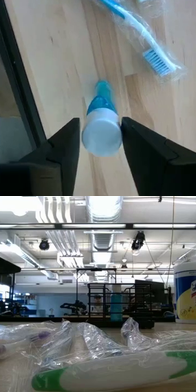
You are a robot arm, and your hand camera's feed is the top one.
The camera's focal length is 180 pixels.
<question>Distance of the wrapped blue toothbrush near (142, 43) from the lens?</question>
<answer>The camera is 16.6 centimeters from the wrapped blue toothbrush near (142, 43).</answer>
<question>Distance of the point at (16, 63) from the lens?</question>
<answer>The camera is 17.8 centimeters from the point at (16, 63).</answer>
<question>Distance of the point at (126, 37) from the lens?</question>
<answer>The camera is 16.8 centimeters from the point at (126, 37).</answer>
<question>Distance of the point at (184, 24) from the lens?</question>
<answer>The camera is 16.5 centimeters from the point at (184, 24).</answer>
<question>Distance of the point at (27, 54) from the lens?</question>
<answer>The camera is 17.5 centimeters from the point at (27, 54).</answer>
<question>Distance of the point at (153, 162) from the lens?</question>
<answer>The camera is 7.0 centimeters from the point at (153, 162).</answer>
